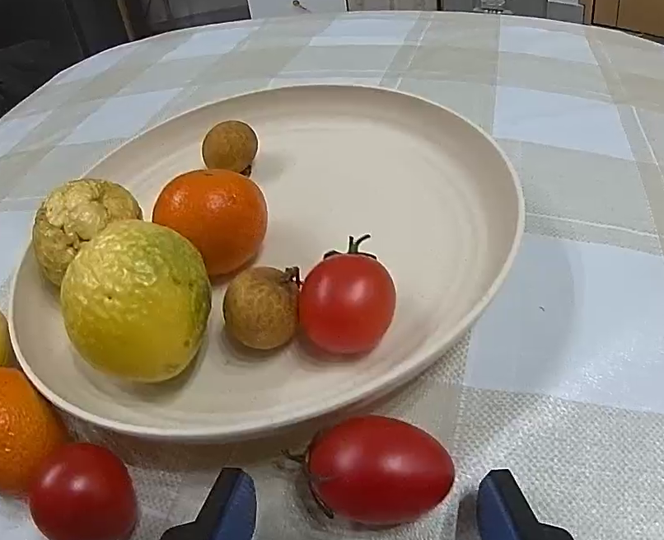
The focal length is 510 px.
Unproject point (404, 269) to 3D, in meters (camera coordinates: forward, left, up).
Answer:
(0.187, -0.027, 0.000)

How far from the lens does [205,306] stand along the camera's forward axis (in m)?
0.155

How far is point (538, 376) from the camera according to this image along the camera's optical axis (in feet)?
0.492

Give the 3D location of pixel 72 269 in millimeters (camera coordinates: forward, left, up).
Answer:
(145, 82, 3)

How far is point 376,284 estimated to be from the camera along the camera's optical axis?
0.491 feet

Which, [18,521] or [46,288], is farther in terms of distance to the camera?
[46,288]

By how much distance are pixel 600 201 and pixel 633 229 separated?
22 mm

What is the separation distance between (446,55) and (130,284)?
0.305 m

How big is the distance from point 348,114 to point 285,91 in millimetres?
40

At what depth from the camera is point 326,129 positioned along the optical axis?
0.264 metres

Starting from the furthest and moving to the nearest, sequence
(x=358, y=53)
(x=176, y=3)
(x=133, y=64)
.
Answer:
1. (x=176, y=3)
2. (x=133, y=64)
3. (x=358, y=53)

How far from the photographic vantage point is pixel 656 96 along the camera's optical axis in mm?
295

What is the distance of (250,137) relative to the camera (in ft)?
0.797

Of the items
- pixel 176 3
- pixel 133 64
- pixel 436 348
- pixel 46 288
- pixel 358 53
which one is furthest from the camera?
pixel 176 3

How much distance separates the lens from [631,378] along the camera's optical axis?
5.66 inches

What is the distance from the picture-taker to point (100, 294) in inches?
5.37

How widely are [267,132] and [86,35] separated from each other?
8.239 ft

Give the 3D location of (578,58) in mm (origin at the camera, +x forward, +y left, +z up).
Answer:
(342, -188, 175)

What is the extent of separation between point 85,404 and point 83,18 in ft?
8.671

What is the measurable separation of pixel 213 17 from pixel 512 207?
9.730 ft

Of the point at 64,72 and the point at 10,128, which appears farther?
the point at 64,72

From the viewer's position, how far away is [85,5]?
6.837ft

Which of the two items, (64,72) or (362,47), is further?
(64,72)
